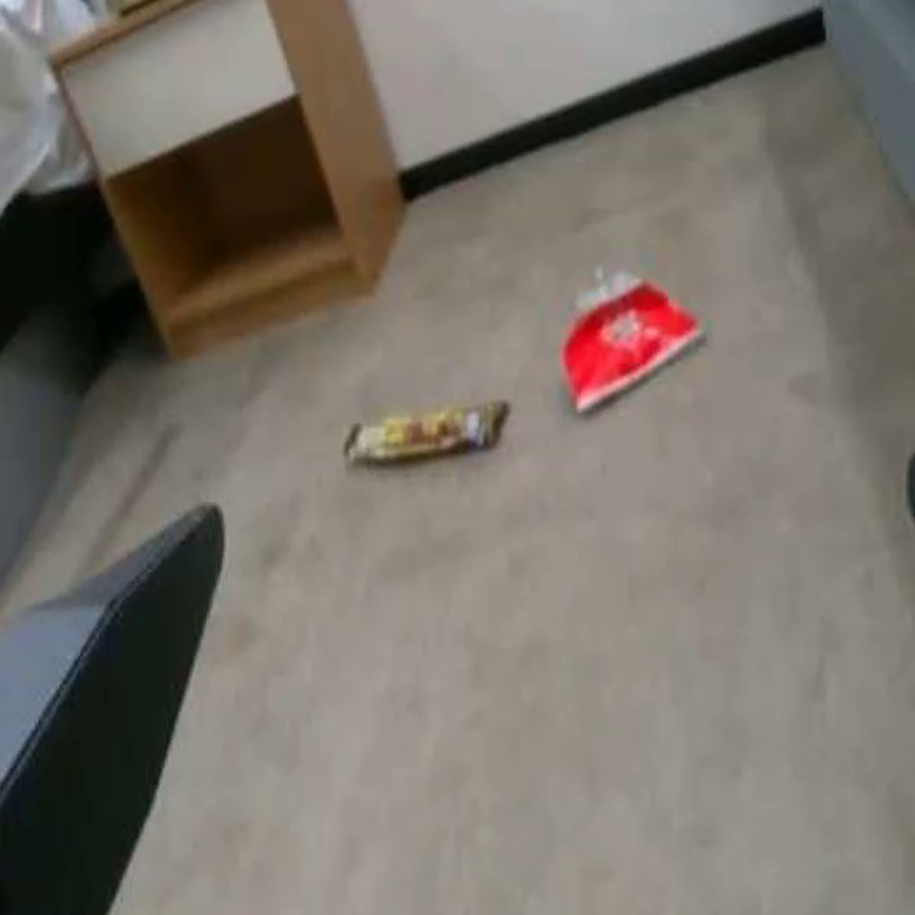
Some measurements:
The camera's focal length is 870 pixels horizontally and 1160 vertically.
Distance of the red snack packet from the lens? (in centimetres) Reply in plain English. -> Approximately 99.5 centimeters.
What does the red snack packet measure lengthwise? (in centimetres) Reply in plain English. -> It measures roughly 14.3 centimeters.
